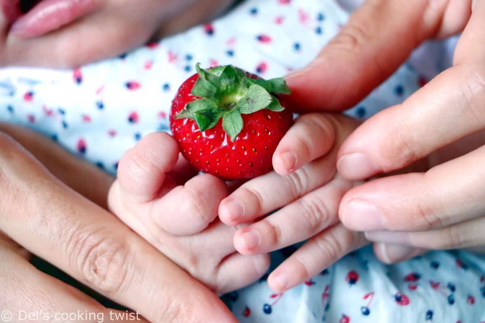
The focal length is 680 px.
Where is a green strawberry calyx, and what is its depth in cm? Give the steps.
Pixel: (230, 98)
Endpoints: (174, 116), (289, 89)
Size in the image = sqrt((289 - 174)^2 + (116 - 89)^2) = 118 px
Physical size ≈ 3.3 cm
Distance from the camera = focal length * physical size / size in the image = 680 * 3.3 / 118 = 19.0 cm
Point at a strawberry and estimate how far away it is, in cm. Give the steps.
Pixel: (230, 122)
Endpoints: (172, 109), (284, 133)
Size in the image = sqrt((284 - 172)^2 + (133 - 109)^2) = 115 px
Physical size ≈ 3.3 cm
Distance from the camera = focal length * physical size / size in the image = 680 * 3.3 / 115 = 19.5 cm
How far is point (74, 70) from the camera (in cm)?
26.7
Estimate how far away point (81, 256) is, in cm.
21.0
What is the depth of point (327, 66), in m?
0.23
